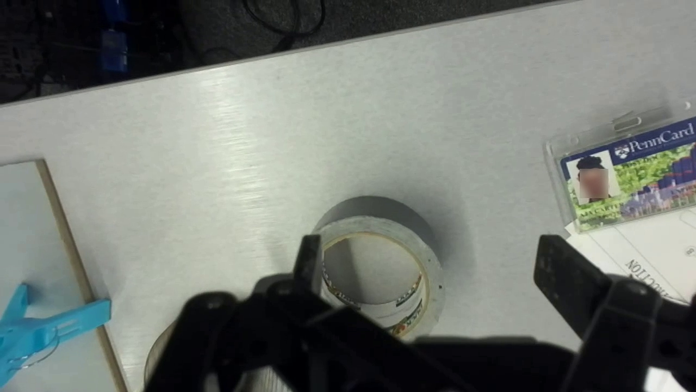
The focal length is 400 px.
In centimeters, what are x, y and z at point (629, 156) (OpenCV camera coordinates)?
(17.4, -2.5, 24.7)

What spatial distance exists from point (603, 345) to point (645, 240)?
23.3 centimetres

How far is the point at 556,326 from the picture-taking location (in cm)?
29.8

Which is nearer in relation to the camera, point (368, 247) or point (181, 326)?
point (181, 326)

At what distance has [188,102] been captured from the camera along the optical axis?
0.287m

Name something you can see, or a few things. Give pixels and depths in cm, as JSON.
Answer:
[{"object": "card holder", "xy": [636, 169], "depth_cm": 24.8}, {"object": "blue clip", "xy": [48, 327], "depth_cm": 30.0}]

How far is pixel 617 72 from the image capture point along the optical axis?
0.806 ft

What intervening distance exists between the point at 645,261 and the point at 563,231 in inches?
2.22

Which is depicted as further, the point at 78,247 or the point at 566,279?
the point at 78,247

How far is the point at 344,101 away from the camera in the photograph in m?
0.272

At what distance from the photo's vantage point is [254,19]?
97.1cm

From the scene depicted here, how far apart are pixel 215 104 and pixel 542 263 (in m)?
0.233

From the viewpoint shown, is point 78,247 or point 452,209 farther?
point 78,247

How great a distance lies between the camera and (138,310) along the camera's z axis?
34.4 cm

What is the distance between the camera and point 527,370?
0.283 feet

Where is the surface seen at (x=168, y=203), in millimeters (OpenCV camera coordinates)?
(-142, 6, 313)

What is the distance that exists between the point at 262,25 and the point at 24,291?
2.639 feet

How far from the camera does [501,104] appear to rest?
0.260m
